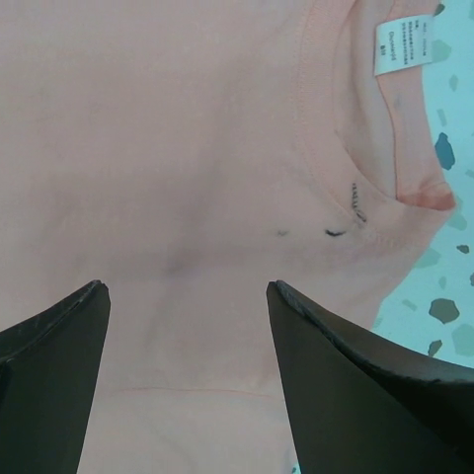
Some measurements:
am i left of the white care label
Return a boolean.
true
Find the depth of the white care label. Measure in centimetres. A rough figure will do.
21 centimeters
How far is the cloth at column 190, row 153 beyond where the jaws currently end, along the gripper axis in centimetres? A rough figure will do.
10 centimeters
